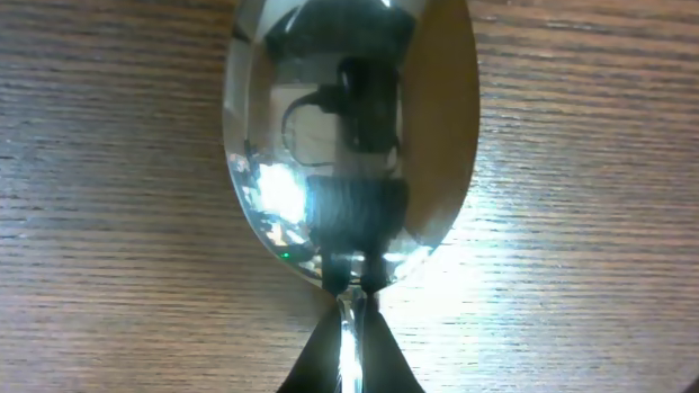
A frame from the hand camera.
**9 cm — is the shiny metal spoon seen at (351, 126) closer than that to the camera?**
yep

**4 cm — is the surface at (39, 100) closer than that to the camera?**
nope

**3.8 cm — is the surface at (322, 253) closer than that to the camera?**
nope

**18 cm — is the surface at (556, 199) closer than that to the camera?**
yep

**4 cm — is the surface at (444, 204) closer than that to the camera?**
nope

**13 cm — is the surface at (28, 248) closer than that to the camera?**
yep

